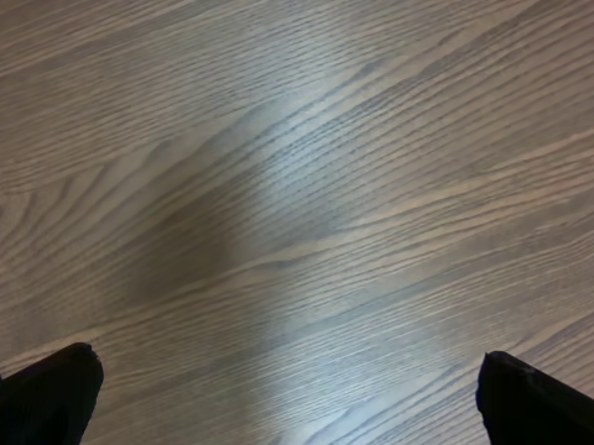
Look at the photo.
The camera is separated from point (380, 169) by 0.346 m.
Seen from the camera, point (51, 79) lies at a depth of 0.312 m.
In this image, the depth of point (503, 72) is roughly 0.344 m.
